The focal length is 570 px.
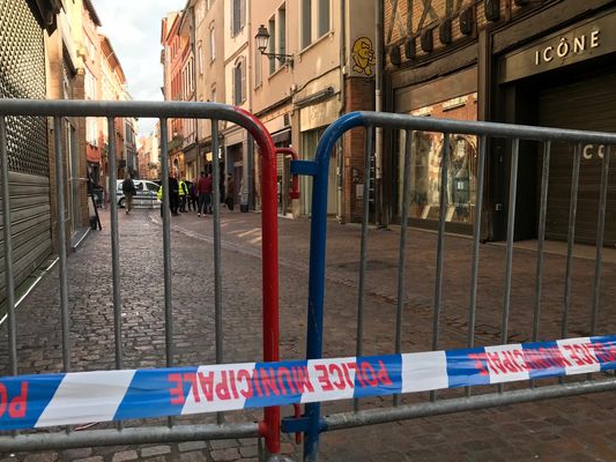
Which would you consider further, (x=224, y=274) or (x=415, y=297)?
(x=224, y=274)

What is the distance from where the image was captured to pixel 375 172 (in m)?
13.8

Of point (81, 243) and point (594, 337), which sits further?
point (81, 243)

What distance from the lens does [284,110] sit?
21.0 meters

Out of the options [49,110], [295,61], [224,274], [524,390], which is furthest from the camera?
[295,61]

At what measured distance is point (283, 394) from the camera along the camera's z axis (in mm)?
2337

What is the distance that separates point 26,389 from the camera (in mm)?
2168

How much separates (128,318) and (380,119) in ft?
11.8

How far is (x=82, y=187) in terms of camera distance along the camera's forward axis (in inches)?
589

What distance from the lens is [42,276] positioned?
276 inches

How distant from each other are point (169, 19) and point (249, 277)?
5774 cm

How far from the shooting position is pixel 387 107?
14.7 meters

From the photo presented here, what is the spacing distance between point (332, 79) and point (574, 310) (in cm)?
1217

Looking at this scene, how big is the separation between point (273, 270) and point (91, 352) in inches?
93.7

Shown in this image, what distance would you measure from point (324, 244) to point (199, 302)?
151 inches

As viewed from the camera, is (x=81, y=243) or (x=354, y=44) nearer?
(x=81, y=243)

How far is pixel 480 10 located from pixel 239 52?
18.4 meters

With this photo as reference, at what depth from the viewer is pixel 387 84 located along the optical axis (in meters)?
14.7

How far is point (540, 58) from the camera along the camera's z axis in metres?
9.52

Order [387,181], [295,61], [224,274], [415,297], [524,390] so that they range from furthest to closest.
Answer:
[295,61]
[387,181]
[224,274]
[415,297]
[524,390]

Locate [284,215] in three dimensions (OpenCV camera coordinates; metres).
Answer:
(-0.75, -0.51, 18.43)

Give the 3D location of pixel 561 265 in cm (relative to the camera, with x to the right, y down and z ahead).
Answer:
(326, 44, 735)

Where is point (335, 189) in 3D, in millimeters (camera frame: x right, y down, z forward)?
(781, -1156, 16037)
